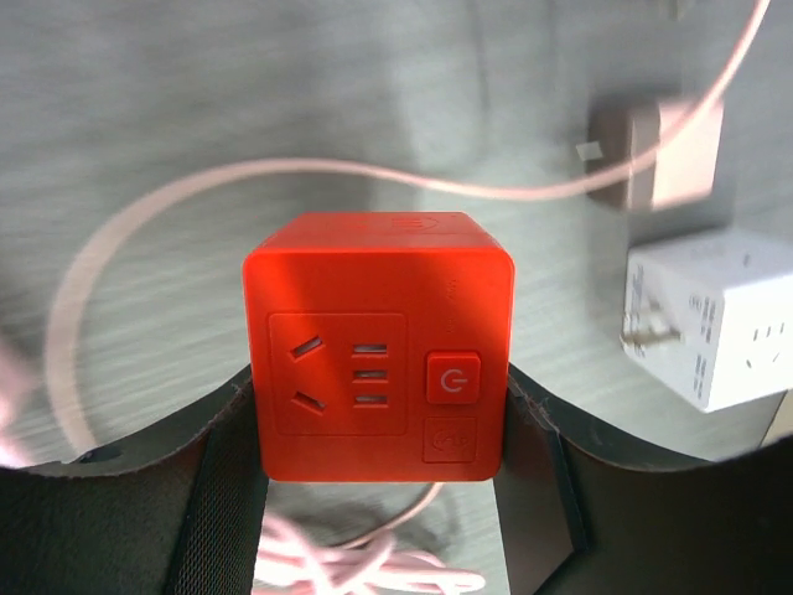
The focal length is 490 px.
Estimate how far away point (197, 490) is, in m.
0.077
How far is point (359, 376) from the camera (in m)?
0.107
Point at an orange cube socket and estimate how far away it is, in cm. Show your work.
Location: (381, 310)
Opposite edges: (250, 347), (508, 347)
Span in the image = 508 − 250 = 258 px
Physical span ≈ 5.6 cm
Depth = focal length × physical span ÷ span in the image = 490 × 5.6 ÷ 258 = 10.6 cm
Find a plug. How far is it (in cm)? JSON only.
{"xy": [709, 294], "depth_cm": 19.6}
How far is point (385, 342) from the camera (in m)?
0.105
